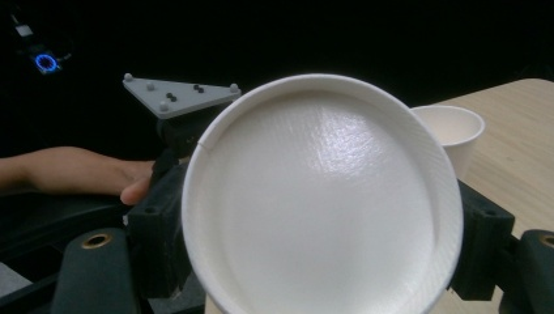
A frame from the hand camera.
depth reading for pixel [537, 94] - 44.9 centimetres
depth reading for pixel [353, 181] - 8.6 centimetres
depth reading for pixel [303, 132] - 8.9 centimetres
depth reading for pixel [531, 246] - 6.0 centimetres
